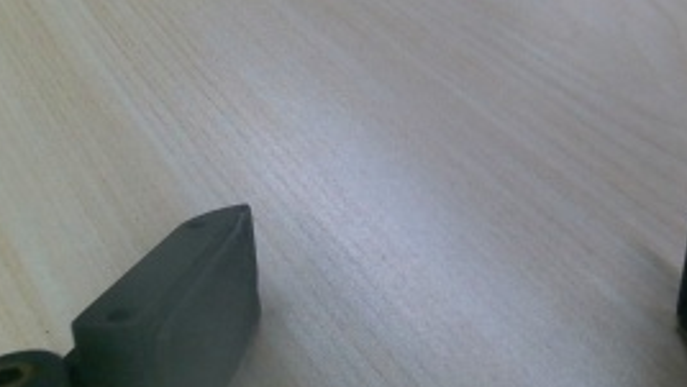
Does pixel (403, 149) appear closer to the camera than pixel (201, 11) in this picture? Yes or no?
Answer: yes
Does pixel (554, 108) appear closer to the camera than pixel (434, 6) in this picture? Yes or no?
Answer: yes
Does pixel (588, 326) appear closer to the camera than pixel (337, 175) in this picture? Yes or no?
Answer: yes
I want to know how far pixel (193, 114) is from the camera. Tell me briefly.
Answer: 13.3 centimeters from the camera.
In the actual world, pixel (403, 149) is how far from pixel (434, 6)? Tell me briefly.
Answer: Around 4.5 centimeters.
